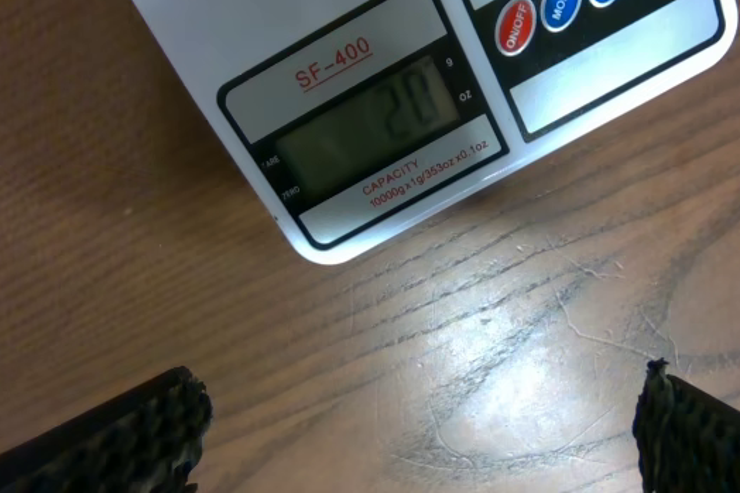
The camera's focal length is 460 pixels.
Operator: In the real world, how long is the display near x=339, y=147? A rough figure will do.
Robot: Roughly 5cm.
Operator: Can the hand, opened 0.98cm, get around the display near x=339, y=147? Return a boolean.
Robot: False
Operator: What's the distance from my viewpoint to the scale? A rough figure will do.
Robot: Roughly 13cm.
